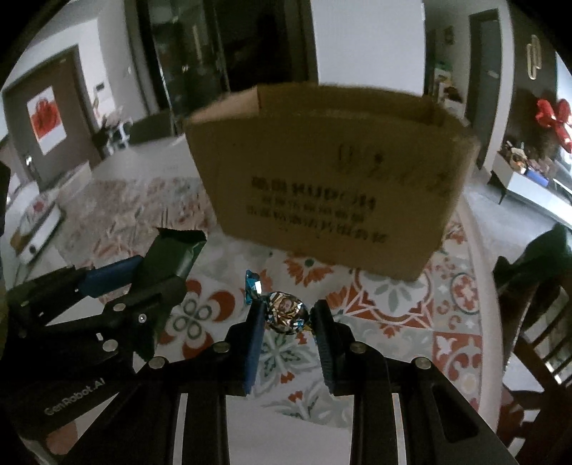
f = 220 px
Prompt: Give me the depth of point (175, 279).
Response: Looks like 11.2cm.

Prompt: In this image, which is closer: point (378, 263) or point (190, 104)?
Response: The nearer one is point (378, 263).

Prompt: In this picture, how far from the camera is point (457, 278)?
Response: Maybe 19.2cm.

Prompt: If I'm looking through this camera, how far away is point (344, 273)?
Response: I'd estimate 21.8cm.

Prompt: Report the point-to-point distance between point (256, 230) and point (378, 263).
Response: Approximately 13.0cm.

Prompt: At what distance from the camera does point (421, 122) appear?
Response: Maybe 19.1cm.

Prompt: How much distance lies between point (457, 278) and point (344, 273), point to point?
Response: About 13.4cm apart.

